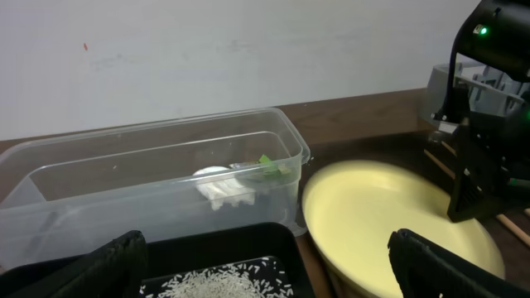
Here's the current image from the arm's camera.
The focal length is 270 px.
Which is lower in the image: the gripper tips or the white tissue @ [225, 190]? the gripper tips
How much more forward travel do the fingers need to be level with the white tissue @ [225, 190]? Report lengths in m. 0.144 metres
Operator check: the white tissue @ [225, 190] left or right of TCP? left
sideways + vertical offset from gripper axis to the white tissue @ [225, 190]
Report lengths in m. 0.039 metres to the left, 0.077 metres down
